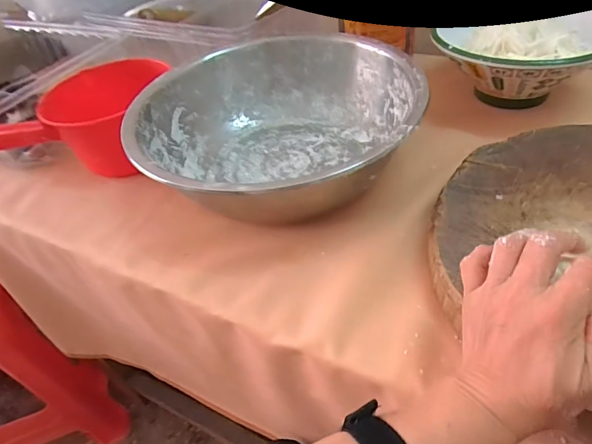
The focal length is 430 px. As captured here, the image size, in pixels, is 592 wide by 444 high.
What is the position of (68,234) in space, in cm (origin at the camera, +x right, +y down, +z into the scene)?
(-27.9, 1.6, 54.0)

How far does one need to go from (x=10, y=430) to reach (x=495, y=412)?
43.24 inches

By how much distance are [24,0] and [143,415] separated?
3.181 feet

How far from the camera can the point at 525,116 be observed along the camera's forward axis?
622 mm

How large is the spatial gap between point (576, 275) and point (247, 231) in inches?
13.05

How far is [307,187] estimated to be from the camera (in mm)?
411

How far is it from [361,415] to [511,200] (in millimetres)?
275

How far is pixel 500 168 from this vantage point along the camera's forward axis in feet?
1.460

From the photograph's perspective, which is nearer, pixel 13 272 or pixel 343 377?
pixel 343 377

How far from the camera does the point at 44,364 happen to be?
940 millimetres

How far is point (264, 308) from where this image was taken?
0.411m

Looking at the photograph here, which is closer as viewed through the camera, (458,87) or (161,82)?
(161,82)

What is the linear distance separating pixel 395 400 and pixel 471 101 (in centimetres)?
48.5

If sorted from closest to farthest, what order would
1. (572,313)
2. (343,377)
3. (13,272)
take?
(572,313)
(343,377)
(13,272)

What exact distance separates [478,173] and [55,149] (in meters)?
0.614

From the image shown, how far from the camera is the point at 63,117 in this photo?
25.41 inches

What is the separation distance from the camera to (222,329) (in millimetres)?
434

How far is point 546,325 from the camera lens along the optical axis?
9.10 inches

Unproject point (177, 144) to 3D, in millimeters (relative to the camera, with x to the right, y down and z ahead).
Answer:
(-156, -103, 574)

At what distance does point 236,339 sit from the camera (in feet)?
1.443

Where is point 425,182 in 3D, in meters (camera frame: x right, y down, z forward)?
(0.155, -0.047, 0.501)

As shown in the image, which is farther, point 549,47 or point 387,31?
point 387,31

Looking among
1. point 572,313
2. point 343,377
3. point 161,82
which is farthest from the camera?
point 161,82
